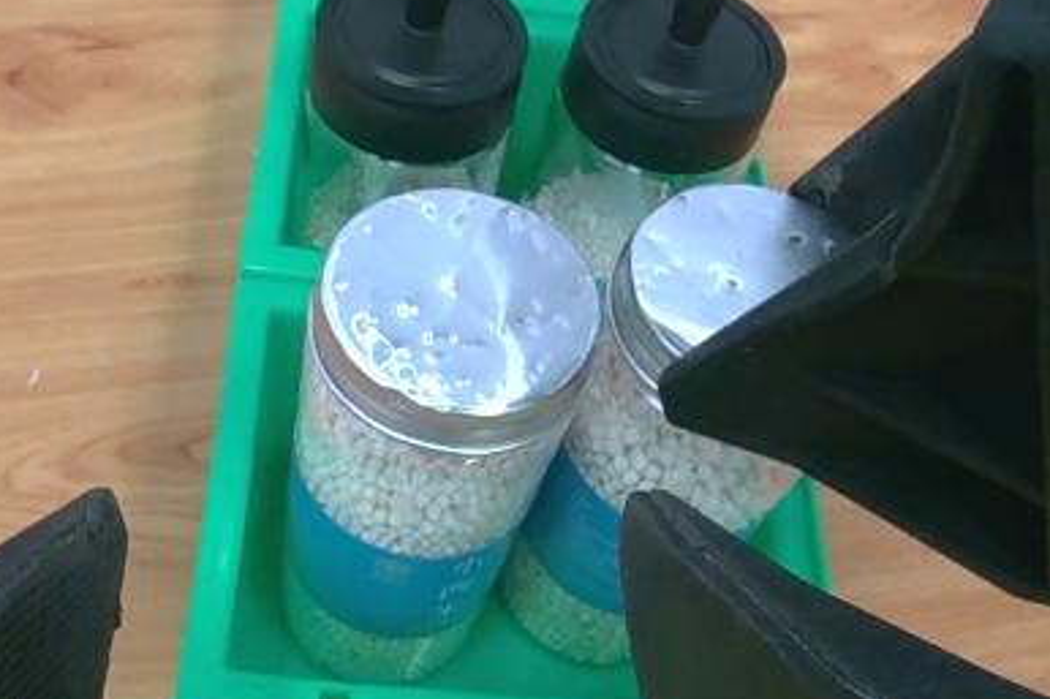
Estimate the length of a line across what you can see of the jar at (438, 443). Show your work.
Physical size ≈ 5.2 cm
Endpoints: (301, 398), (539, 477)
Size in pixels = √((539 − 301)² + (477 − 398)²) = 251 px
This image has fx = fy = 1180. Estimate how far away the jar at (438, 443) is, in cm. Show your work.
Depth = focal length × physical size ÷ size in pixels = 1180 × 5.2 ÷ 251 = 24.4 cm
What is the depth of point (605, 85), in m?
0.33
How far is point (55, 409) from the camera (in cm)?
38.2
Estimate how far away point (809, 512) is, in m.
0.34
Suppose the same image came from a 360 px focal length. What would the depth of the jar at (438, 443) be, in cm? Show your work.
Depth = focal length × physical size ÷ size in pixels = 360 × 5.2 ÷ 251 = 7.5 cm
